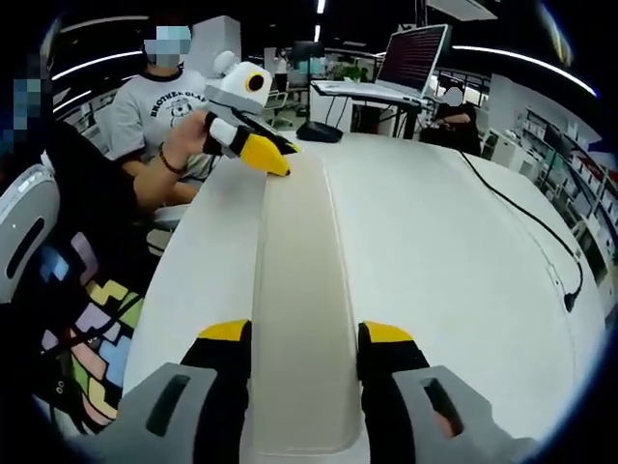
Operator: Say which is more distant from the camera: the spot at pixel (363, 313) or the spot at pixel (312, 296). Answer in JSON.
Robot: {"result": "spot at pixel (363, 313)"}
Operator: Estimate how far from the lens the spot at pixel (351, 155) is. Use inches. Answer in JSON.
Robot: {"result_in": 13.9}
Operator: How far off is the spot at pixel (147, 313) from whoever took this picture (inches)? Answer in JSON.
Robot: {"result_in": 5.1}
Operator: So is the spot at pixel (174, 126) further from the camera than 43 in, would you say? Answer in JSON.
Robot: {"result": false}
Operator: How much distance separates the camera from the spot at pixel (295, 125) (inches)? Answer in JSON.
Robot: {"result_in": 116.8}
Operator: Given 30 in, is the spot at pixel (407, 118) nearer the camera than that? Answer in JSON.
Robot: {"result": true}
